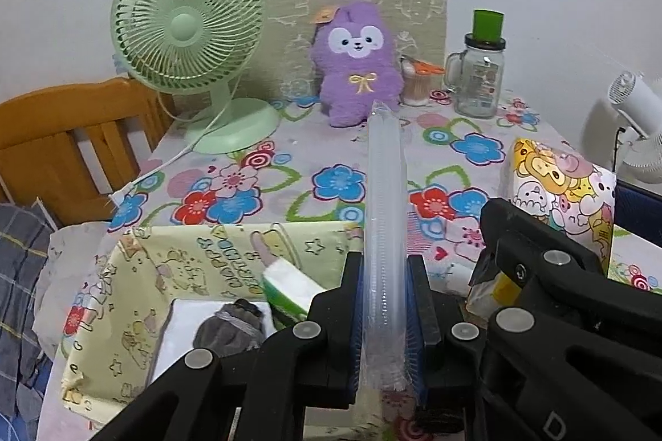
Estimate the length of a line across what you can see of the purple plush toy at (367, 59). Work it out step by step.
Real size ~ 12.7 cm
Opposite edges: (320, 71), (394, 53)
Apparent size = sqrt((394 - 320)**2 + (71 - 53)**2) = 76 px
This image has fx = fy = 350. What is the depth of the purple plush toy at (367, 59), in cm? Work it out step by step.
Distance = focal length * real size / apparent size = 350 * 12.7 / 76 = 58.5 cm
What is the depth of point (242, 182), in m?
0.450
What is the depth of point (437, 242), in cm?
36.4
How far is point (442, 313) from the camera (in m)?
0.084
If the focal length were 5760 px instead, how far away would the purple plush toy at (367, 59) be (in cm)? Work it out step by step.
Distance = focal length * real size / apparent size = 5760 * 12.7 / 76 = 962.5 cm
